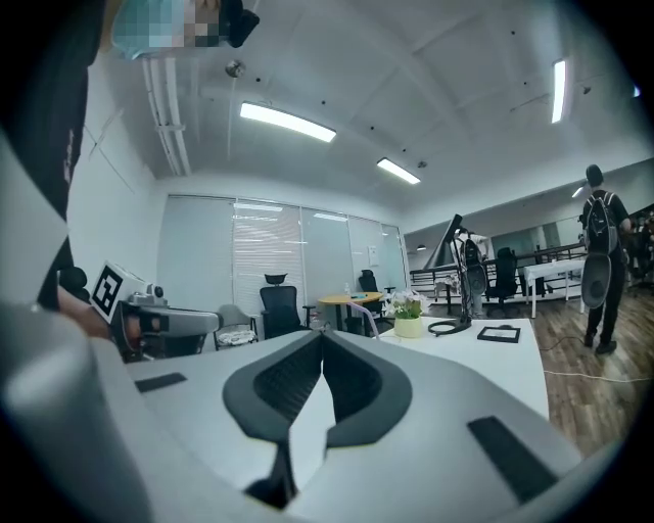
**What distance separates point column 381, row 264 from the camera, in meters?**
3.606 m

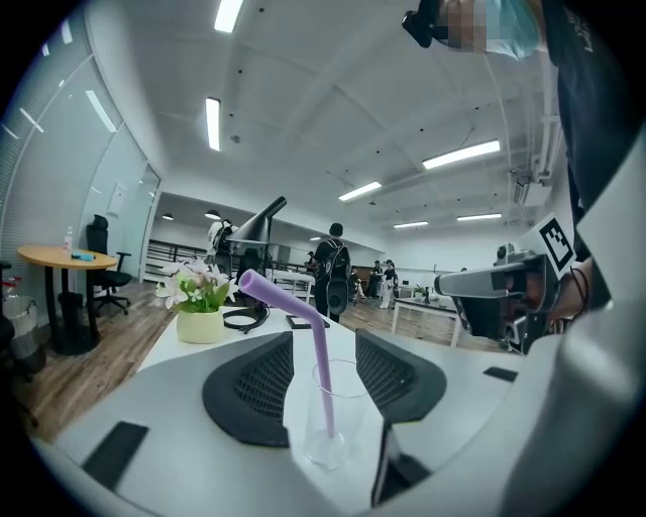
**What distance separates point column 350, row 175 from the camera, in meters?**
3.895 m

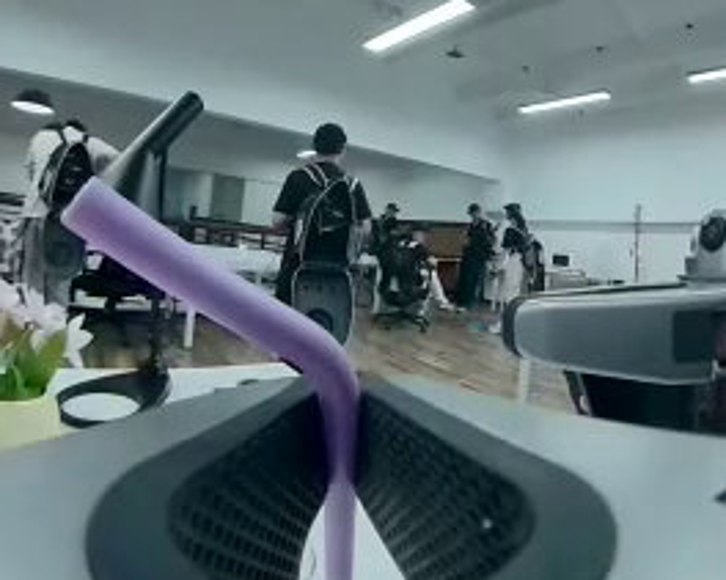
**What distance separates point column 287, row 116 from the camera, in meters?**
4.416 m

